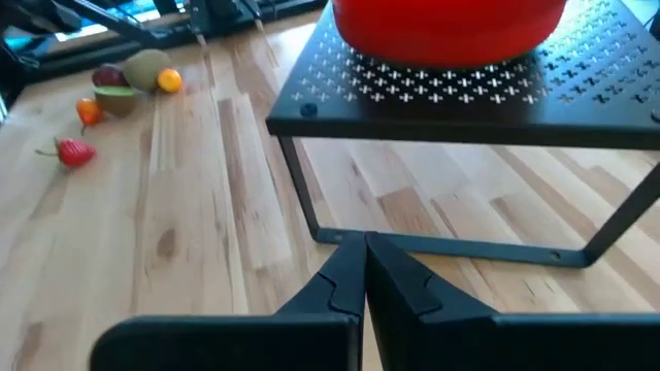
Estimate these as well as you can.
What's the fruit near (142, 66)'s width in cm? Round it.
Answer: About 4 cm
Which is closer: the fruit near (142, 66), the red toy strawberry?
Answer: The red toy strawberry
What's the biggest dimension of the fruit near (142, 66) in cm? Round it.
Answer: About 7 cm
